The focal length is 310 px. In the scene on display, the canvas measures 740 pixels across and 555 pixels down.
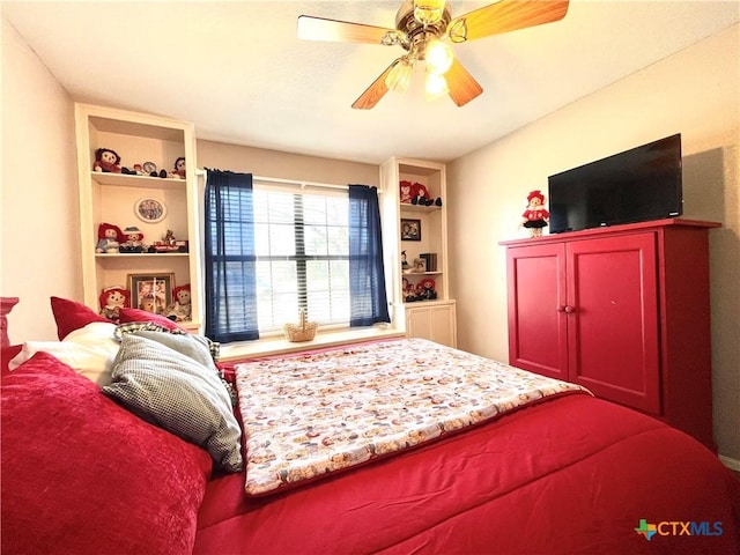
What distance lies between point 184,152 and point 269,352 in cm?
188

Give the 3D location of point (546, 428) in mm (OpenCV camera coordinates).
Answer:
(586, 502, 1016)

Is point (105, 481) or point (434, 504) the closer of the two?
point (105, 481)

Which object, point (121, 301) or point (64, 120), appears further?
point (121, 301)

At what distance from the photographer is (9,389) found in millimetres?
563

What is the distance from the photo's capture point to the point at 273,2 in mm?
1432

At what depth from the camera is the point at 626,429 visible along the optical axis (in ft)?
3.26

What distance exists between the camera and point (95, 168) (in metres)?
2.29

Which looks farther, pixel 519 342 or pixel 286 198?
pixel 286 198

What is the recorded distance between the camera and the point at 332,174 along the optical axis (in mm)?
3400

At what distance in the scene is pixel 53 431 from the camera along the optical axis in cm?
53

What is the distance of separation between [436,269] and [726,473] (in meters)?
2.83

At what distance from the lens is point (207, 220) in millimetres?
2793

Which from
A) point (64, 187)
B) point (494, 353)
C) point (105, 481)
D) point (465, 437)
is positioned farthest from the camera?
point (494, 353)

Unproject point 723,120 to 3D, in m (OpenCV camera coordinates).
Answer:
(1.99, -0.88, 1.72)

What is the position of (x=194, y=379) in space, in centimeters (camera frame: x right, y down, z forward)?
(-53, 31, 92)

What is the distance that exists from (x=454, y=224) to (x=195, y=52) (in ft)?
9.29

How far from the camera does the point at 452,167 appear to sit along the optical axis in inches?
142

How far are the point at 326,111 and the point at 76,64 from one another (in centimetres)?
150

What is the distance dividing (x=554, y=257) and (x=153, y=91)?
116 inches

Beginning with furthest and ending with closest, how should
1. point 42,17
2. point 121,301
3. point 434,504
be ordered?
point 121,301 → point 42,17 → point 434,504

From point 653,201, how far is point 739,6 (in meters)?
0.98

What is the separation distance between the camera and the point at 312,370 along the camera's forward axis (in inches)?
65.7
